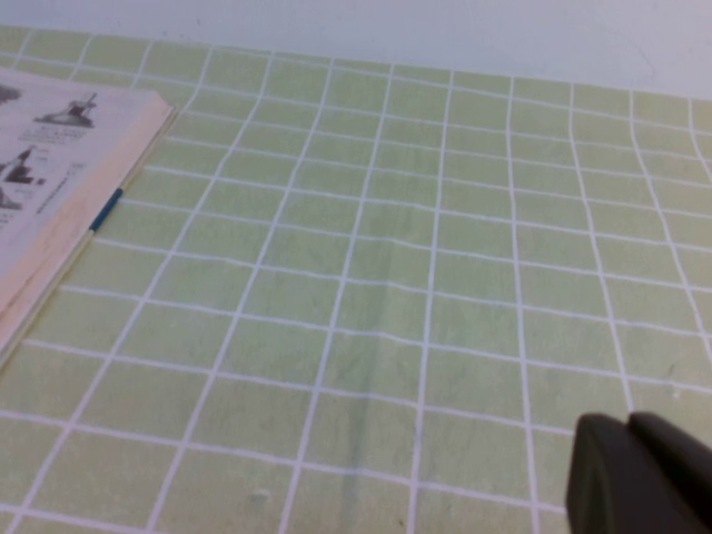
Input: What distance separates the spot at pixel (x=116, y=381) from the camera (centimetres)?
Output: 29.3
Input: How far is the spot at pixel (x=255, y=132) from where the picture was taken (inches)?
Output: 18.2
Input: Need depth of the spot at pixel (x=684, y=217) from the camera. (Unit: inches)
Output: 16.9
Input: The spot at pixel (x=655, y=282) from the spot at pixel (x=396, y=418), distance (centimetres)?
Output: 18.2
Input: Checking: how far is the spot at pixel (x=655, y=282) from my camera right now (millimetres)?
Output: 376
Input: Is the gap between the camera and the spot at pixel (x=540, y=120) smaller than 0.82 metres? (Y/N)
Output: Y.
